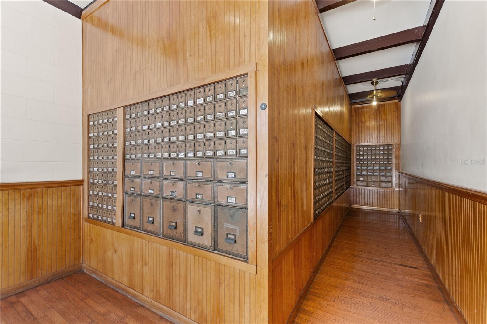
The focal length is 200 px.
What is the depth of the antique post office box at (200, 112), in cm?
143.2
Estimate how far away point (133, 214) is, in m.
1.81
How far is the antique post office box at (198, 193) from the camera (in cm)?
145.0
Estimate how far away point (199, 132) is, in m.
1.40
